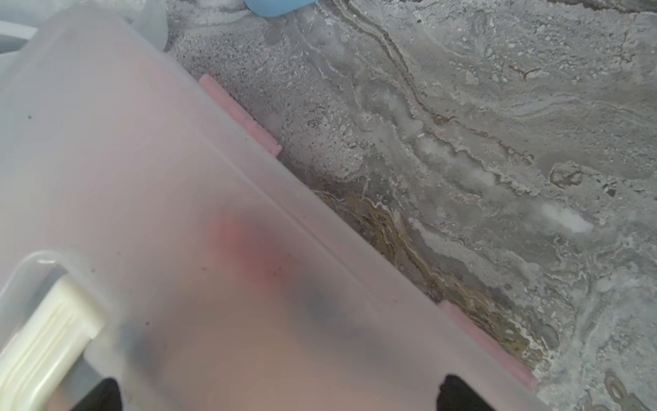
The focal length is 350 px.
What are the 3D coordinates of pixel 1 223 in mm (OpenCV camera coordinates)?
(-107, 6, 102)

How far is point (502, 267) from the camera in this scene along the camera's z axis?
241 mm

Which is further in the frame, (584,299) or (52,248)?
(584,299)

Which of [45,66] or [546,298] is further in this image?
[546,298]

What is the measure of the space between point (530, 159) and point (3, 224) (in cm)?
27.9

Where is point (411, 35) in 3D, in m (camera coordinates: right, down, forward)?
(0.054, -0.107, 0.246)

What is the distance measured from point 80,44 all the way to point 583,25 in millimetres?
301

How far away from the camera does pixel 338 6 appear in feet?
0.794

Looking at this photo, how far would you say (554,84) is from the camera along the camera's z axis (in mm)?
254

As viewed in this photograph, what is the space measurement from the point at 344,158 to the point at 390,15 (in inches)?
3.82

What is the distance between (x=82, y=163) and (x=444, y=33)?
23.2 cm

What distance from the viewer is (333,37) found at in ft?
0.786

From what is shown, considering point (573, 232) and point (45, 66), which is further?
point (573, 232)

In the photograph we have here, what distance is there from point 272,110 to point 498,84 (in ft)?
0.496

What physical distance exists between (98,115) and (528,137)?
25.0 cm

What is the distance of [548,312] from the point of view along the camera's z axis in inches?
9.52

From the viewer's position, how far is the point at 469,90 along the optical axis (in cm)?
24.7

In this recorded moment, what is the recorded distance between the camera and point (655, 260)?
0.826ft

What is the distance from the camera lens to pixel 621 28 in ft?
0.861

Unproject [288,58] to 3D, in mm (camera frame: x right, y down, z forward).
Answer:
(-29, -92, 235)

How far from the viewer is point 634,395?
0.799 feet
